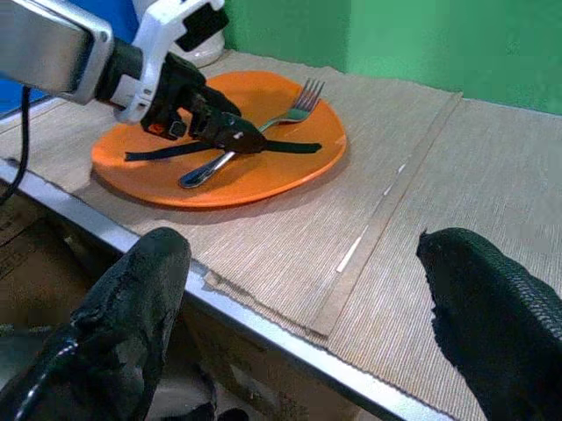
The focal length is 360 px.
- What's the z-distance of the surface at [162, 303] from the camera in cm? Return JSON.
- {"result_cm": 7.8}
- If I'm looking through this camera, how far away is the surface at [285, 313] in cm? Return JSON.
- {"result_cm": 21.8}
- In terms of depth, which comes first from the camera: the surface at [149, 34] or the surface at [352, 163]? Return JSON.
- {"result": "surface at [149, 34]"}
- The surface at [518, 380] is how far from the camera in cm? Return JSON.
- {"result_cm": 6.2}
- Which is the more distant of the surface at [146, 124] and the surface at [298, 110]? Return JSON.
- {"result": "surface at [298, 110]"}
